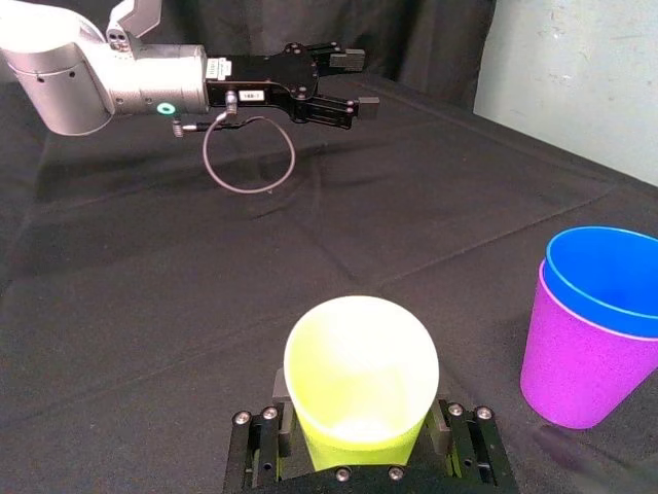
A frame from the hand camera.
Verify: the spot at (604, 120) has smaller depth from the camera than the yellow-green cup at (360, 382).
no

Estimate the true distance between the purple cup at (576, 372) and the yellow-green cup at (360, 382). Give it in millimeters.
99 millimeters

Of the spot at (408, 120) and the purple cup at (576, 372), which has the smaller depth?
the purple cup at (576, 372)

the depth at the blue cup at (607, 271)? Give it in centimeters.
20.7 centimeters

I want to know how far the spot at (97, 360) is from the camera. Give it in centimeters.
26.2 centimeters

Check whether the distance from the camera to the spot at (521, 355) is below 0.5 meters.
yes

